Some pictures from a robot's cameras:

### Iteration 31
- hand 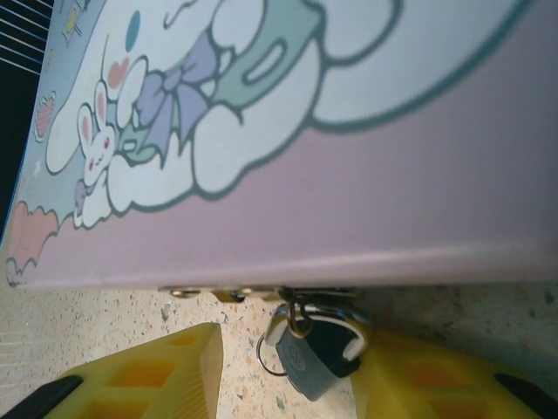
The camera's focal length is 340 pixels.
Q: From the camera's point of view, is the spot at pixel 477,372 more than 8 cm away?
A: no
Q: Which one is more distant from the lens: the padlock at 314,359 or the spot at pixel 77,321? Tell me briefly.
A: The spot at pixel 77,321 is further.
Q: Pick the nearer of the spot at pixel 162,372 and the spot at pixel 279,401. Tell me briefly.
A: It looks like the spot at pixel 162,372 is nearer.
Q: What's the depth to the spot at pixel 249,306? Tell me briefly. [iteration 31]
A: It's 13.3 cm away.

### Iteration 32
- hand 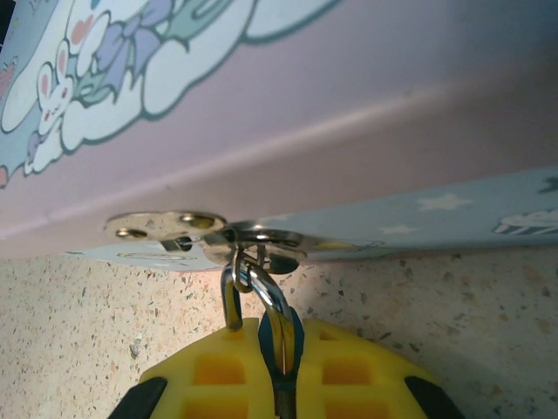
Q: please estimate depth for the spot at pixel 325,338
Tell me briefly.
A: It's roughly 8.0 cm from the lens.
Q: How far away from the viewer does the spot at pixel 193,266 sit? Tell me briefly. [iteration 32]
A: 12.2 cm, roughly.
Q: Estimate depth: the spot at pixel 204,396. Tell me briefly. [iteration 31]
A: I'd estimate 7.5 cm.
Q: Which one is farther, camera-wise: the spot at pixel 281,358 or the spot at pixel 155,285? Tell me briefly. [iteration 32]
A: Farther: the spot at pixel 155,285
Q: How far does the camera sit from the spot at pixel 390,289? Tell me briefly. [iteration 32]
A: 9.2 cm, roughly.
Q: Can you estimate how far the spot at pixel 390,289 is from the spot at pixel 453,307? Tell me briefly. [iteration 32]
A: It's about 1.6 cm.
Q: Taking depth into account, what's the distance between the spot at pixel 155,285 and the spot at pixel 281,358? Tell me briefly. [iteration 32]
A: Around 9.9 cm.
